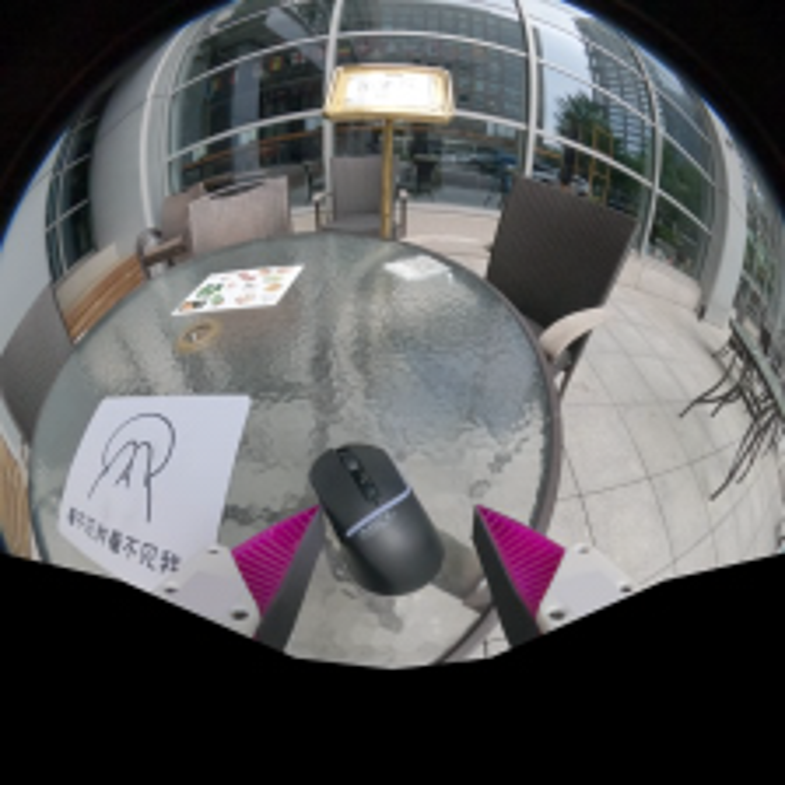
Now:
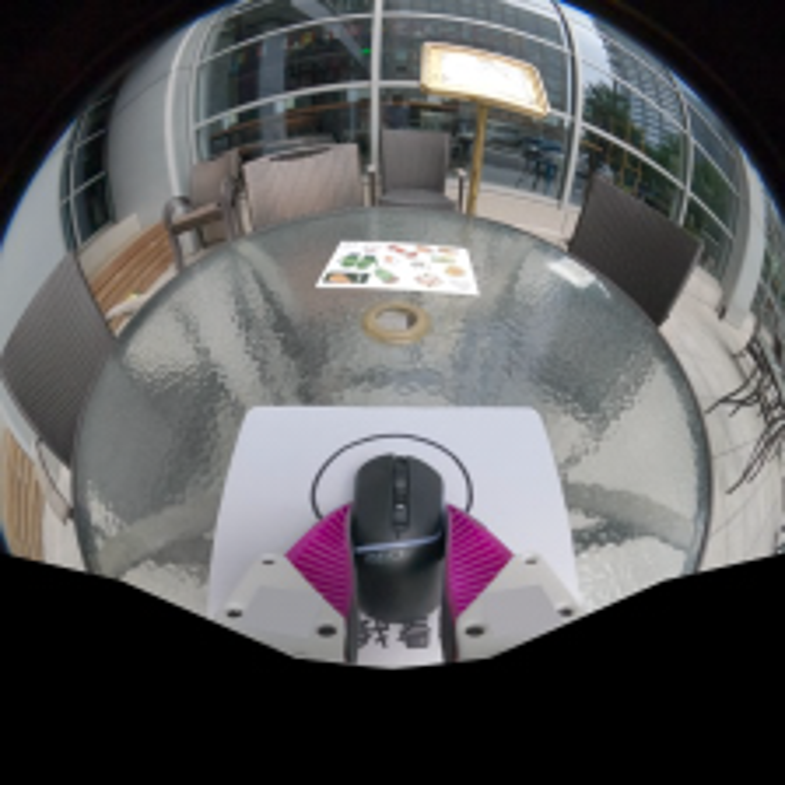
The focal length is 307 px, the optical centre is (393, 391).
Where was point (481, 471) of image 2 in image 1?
[184, 440]
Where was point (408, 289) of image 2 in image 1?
[224, 308]
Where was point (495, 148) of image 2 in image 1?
[450, 167]
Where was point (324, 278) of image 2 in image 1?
[179, 307]
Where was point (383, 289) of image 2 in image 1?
[208, 310]
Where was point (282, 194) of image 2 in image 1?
[219, 230]
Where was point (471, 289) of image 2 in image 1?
[274, 300]
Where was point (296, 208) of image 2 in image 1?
[231, 242]
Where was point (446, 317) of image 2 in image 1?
[235, 326]
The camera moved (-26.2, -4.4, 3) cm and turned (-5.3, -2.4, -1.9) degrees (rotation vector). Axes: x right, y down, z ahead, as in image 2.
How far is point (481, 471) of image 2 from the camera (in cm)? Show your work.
Match in image 1: (184, 440)
Lens distortion: too large to triangulate
Estimated depth: about 22.6 cm
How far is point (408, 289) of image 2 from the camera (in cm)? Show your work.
Match in image 1: (224, 308)
Lens distortion: too large to triangulate
Estimated depth: about 38.4 cm
